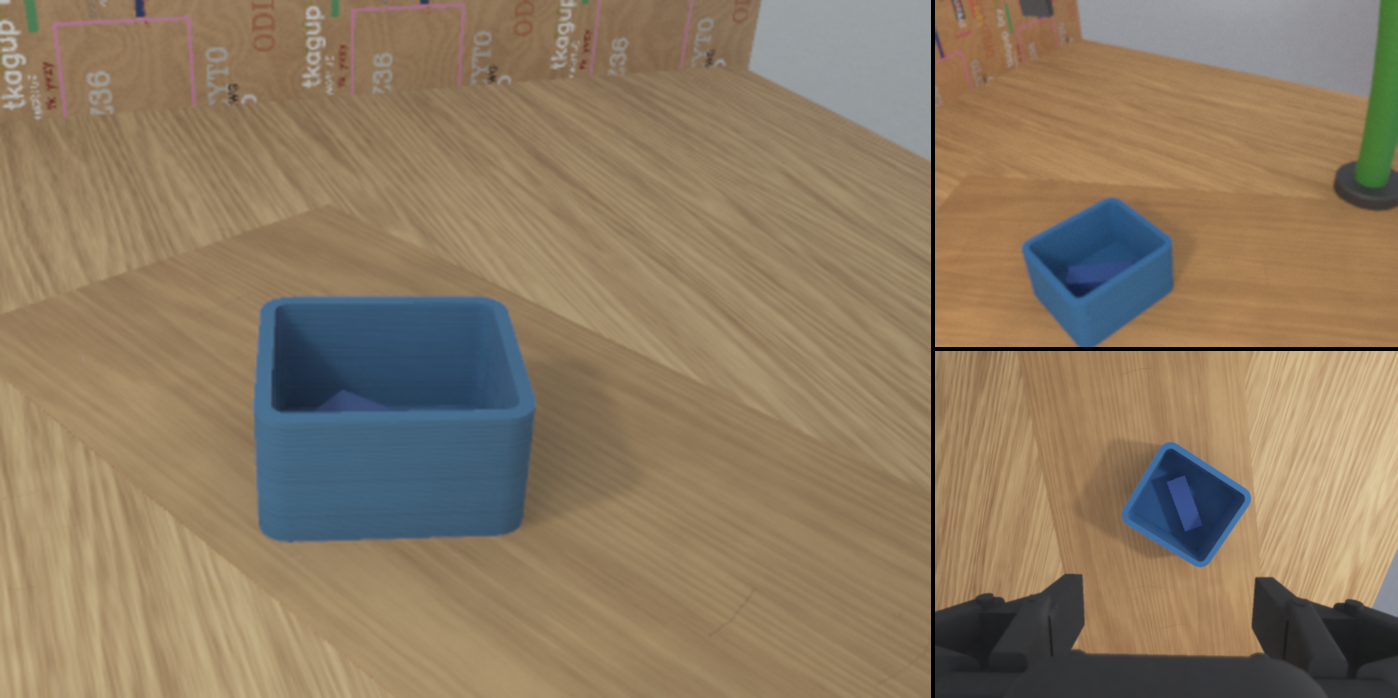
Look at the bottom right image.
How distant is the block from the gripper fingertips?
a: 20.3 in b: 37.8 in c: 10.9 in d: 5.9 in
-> c
